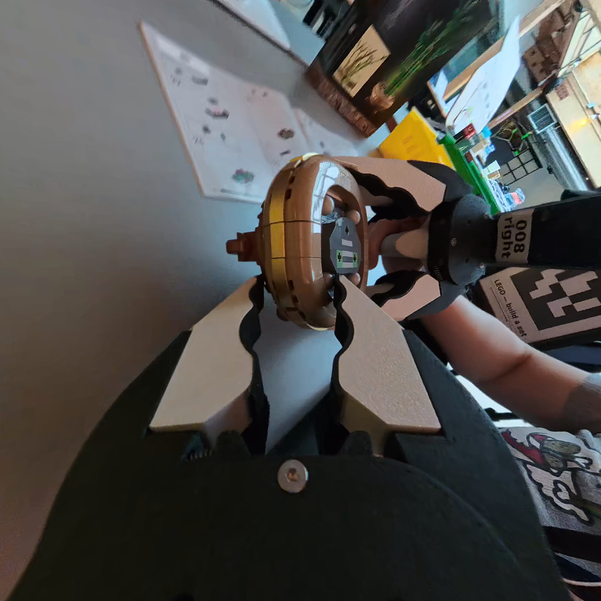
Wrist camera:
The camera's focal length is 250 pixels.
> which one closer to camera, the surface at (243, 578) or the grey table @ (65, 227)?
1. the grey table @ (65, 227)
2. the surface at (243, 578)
2. the surface at (243, 578)
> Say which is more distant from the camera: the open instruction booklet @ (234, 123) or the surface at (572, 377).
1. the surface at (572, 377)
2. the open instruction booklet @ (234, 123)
1. the surface at (572, 377)
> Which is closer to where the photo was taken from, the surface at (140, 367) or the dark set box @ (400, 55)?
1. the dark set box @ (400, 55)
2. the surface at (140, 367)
2. the surface at (140, 367)
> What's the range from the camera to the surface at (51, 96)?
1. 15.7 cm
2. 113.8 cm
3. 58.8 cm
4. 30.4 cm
1. 15.7 cm
